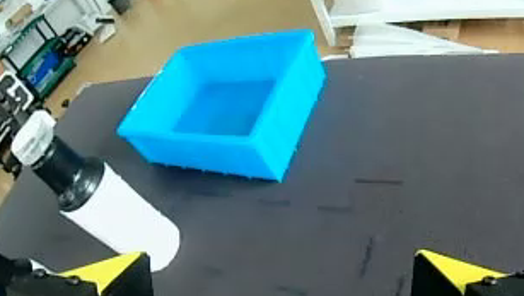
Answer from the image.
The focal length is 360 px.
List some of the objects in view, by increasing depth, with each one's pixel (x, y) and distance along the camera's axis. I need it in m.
- white bottle: [89, 192], 0.268 m
- blue plastic bin: [243, 106], 0.472 m

